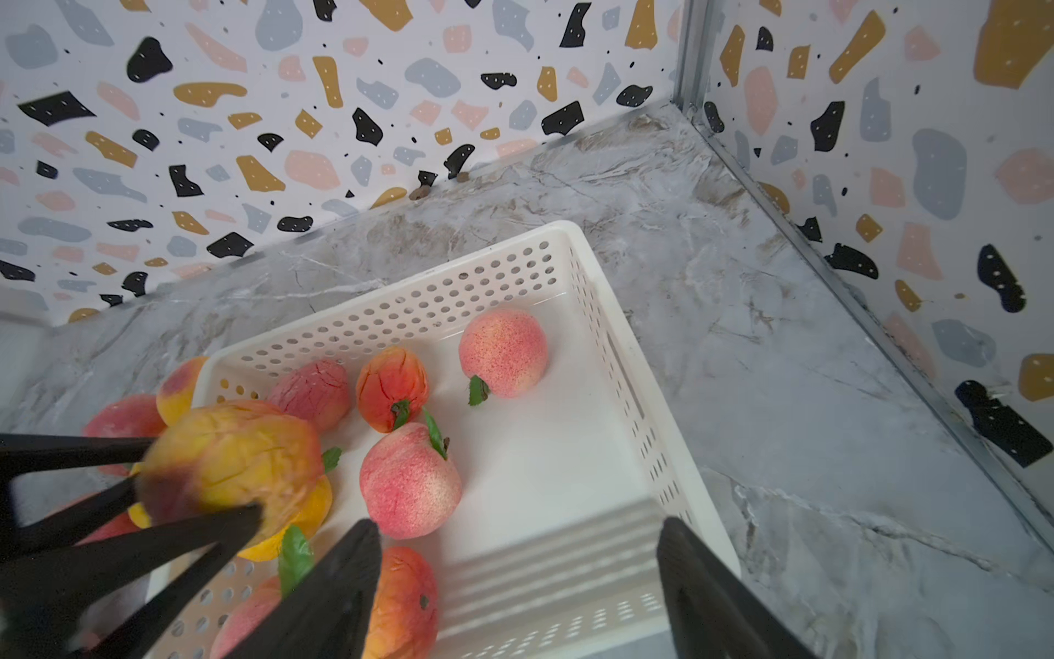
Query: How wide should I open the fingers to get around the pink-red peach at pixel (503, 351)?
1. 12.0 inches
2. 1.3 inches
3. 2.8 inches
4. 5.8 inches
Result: 3
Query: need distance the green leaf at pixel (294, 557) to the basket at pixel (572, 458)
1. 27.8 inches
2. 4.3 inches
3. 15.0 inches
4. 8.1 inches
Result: 4
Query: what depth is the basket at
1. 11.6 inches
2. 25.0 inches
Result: 1
